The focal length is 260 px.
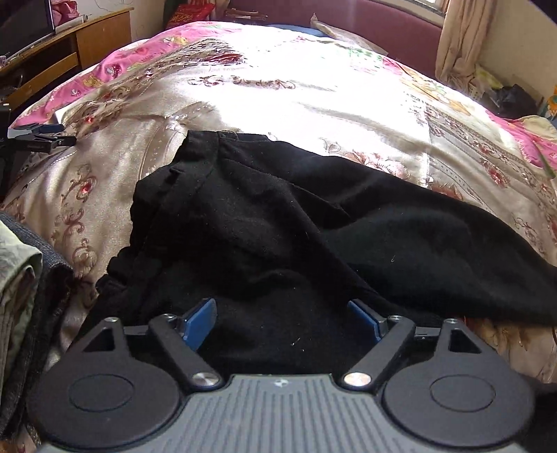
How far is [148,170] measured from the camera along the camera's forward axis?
0.837 ft

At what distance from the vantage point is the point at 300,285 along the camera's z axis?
190 mm

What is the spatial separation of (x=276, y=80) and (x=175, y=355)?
0.48 m

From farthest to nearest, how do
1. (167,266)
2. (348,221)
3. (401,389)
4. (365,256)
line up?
(348,221), (365,256), (167,266), (401,389)

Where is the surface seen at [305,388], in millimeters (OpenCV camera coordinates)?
(6, 36, 57)

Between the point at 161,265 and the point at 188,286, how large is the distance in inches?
1.11

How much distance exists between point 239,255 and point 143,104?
32.1 centimetres

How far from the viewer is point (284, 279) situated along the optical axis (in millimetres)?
191

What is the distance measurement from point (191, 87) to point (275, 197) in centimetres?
29.0

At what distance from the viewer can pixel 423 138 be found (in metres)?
0.39

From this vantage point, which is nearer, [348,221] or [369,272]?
[369,272]

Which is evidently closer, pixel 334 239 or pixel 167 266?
pixel 167 266

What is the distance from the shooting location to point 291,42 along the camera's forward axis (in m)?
0.70

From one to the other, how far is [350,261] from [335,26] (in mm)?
1936

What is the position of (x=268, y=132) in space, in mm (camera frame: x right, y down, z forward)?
(-15, -143, 318)

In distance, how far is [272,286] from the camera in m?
0.19

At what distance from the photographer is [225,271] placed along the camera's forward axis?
0.19 meters

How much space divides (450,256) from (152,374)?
0.992 feet

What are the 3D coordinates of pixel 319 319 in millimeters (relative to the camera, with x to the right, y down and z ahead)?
(28, 54, 175)

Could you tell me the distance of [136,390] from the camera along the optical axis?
0.162 feet

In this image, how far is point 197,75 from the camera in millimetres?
395

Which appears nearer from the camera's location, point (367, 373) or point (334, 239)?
point (367, 373)

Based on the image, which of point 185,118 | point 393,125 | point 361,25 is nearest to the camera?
point 185,118
